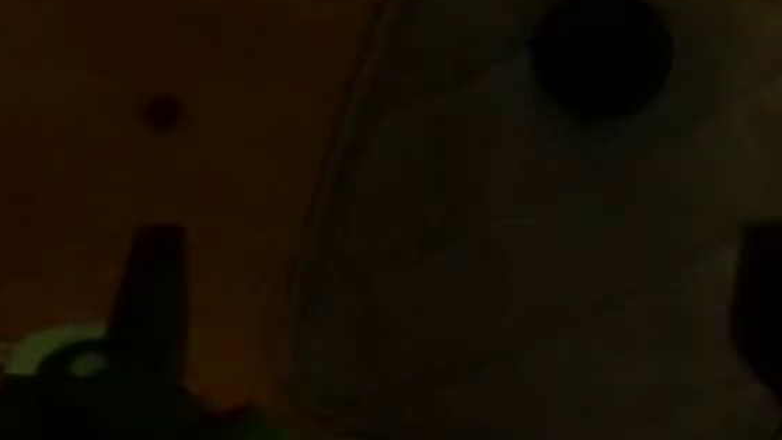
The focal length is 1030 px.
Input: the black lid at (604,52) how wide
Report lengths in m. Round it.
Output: Something like 0.05 m.
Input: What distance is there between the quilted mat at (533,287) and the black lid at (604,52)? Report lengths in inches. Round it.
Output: Approximately 4 in.
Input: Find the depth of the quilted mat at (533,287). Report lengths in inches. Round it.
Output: The depth is 16 in.
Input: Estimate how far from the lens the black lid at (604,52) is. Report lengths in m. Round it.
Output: Depth: 0.37 m.
